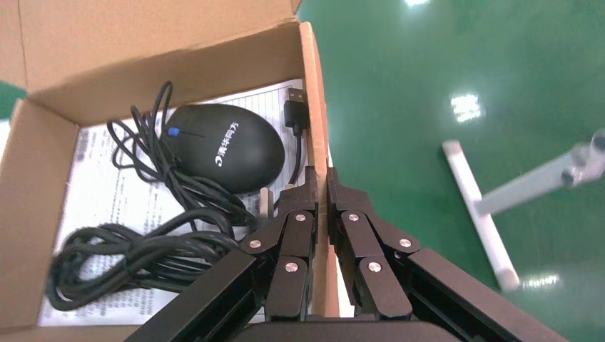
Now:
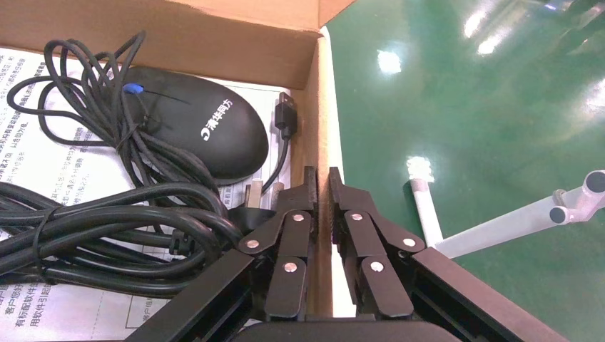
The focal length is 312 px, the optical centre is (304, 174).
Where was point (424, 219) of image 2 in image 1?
[460, 180]
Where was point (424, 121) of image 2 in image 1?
[450, 80]
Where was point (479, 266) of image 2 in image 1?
[524, 215]
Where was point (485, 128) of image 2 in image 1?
[517, 71]
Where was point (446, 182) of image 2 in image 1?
[480, 137]
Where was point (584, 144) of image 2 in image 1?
out of view
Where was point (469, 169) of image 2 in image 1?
[504, 119]
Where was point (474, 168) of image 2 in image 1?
[508, 117]
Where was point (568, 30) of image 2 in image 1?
out of view
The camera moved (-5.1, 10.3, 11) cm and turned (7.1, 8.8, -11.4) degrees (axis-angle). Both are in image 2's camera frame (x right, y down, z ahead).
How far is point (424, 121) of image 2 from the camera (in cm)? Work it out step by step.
In image 1: (450, 80)
Lens distortion: small
Without the rotation = (450, 80) rotated by (-7.1, -8.8, 11.4) degrees = (403, 148)
Shift in y = 148 - 121 = 27 px
Pixels from centre = 148 - 174 = -26 px
Depth = (focal length · move down - pixels from centre · move ahead) / shift = (312 · 10.3 - (-26) · 11) / 27 = (3213.6 - (-286)) / 27 = 3499.6 / 27 = 129.6 cm
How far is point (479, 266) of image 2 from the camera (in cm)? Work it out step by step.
In image 1: (524, 215)
Lens distortion: small
Without the rotation = (524, 215) rotated by (-7.1, -8.8, 11.4) degrees = (449, 286)
Shift in x = 449 - 479 = -30 px
Pixels from centre = 449 - 304 = 145 px
Depth = (focal length · move right - pixels from centre · move ahead) / shift = (312 · (-5.1) - 145 · 11) / (-30) = (-1591.2 - 1595) / (-30) = -3186.2 / (-30) = 106.2 cm
